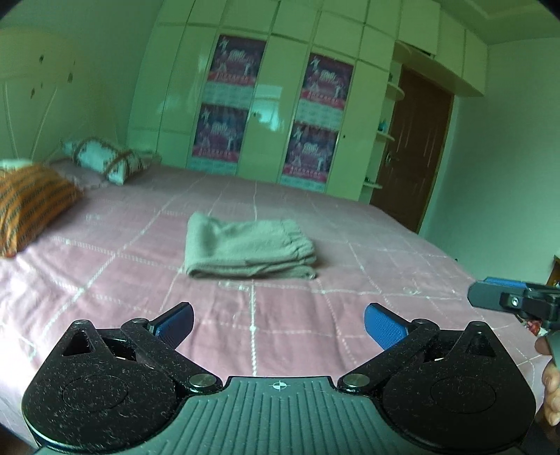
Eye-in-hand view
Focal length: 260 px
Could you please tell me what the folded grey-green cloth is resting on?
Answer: On the bed
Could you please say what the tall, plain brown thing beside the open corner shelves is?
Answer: A door
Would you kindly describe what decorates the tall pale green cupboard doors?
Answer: Some of the doors have dark, purplish picture panels with pale figures on them.
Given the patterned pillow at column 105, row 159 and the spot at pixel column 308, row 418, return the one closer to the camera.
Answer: The spot at pixel column 308, row 418 is the nearer one.
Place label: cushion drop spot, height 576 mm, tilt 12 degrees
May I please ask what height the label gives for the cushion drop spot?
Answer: The label gives a height of 576 mm.
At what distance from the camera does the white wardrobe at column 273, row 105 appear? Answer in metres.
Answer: It's about 1.89 meters away.
